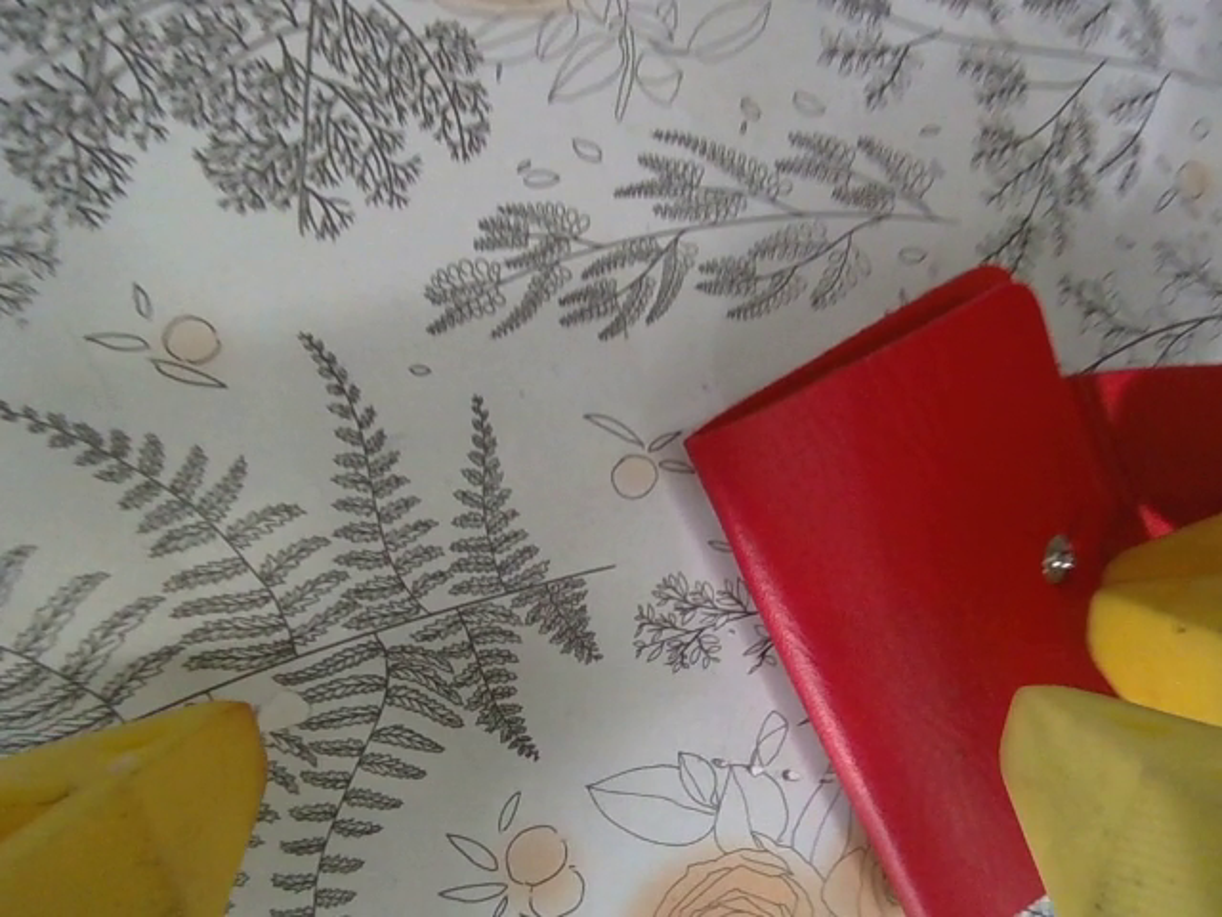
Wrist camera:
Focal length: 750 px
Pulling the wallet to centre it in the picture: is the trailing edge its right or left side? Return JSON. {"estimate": "right"}
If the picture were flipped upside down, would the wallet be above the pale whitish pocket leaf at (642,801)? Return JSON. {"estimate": "no"}
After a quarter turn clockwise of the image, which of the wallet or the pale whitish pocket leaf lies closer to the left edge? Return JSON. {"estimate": "the pale whitish pocket leaf"}
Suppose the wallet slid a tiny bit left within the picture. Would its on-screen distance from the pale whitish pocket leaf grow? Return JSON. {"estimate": "no"}
